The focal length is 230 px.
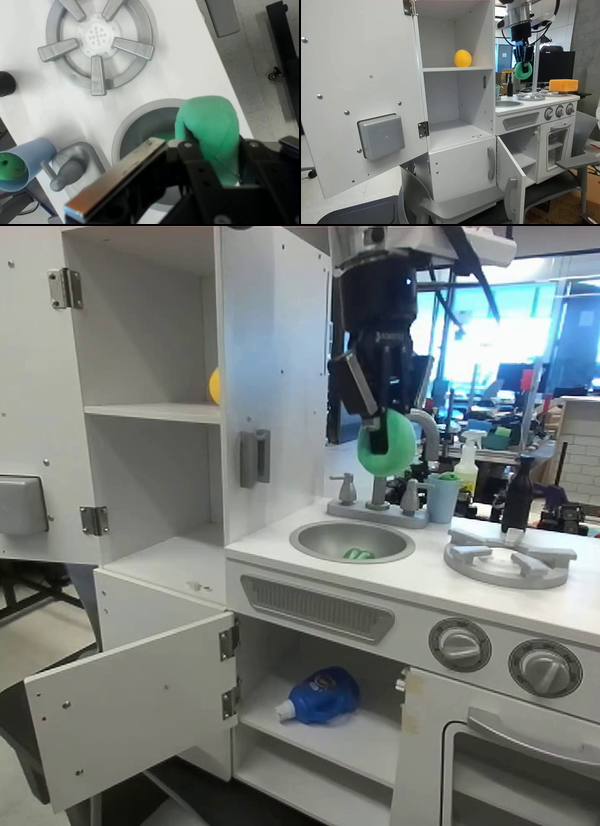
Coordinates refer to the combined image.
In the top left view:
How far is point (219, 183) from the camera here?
0.286 feet

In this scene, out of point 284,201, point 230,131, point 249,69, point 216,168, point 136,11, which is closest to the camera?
point 284,201

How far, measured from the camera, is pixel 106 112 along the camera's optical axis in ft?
1.030

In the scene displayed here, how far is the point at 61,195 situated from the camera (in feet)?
1.122

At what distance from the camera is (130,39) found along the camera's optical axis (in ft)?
0.930

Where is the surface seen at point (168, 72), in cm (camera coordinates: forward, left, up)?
(29.5, -2.6, 5.2)

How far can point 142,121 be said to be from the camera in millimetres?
310

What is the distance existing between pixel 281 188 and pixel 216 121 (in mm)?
63

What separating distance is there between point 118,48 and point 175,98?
9.5 centimetres

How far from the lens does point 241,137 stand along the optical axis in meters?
0.136

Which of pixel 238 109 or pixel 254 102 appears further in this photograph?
pixel 254 102

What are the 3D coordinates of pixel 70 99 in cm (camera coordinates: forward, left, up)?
(31.7, 10.5, 1.6)

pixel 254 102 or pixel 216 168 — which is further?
pixel 254 102

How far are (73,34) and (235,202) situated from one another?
28.1 centimetres

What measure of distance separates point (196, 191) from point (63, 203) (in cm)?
31.1

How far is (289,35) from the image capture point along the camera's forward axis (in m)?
0.978

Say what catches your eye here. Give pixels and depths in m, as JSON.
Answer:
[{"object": "blue cup", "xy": [39, 155], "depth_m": 0.279}, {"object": "faucet handle", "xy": [71, 171], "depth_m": 0.280}]

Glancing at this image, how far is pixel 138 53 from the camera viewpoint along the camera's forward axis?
278 millimetres
